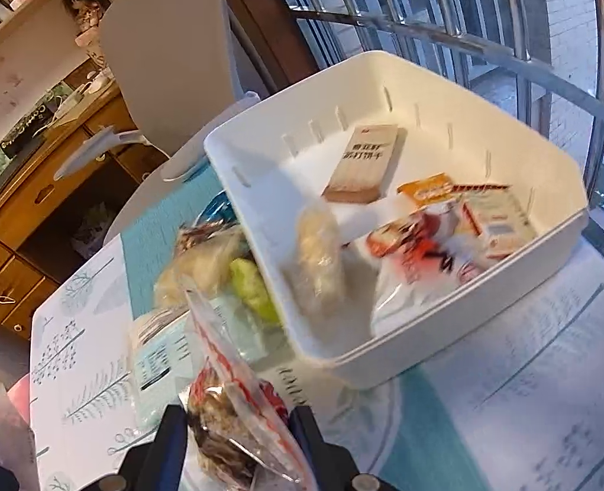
In this picture, how far from the camera is the bin at (443, 340)? Answer: 9.1 in
Depth-wise, which is further back, the tan biscuit box at (364, 165) or the pale lumpy pack at (316, 257)? Answer: the tan biscuit box
The tan biscuit box at (364, 165) is how far from the bin at (443, 340)? Answer: 8.4 in
What's the camera depth reading for the point at (493, 303)? Answer: 8.7 in
